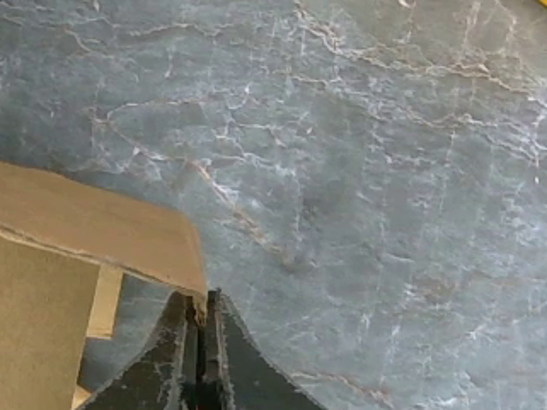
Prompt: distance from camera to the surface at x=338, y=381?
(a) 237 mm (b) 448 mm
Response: (a) 237 mm

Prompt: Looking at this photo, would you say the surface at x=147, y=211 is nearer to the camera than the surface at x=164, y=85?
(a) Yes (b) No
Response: (a) Yes

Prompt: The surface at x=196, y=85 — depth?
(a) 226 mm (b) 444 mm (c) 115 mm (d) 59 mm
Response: (a) 226 mm

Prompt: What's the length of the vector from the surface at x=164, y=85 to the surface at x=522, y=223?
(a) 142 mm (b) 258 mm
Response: (a) 142 mm

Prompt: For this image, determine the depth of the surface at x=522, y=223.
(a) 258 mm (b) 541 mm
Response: (a) 258 mm

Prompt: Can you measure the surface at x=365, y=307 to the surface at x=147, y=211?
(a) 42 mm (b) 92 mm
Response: (b) 92 mm

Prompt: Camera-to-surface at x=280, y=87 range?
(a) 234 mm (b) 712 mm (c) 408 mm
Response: (a) 234 mm

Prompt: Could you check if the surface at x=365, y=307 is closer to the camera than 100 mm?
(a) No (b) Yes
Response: (a) No

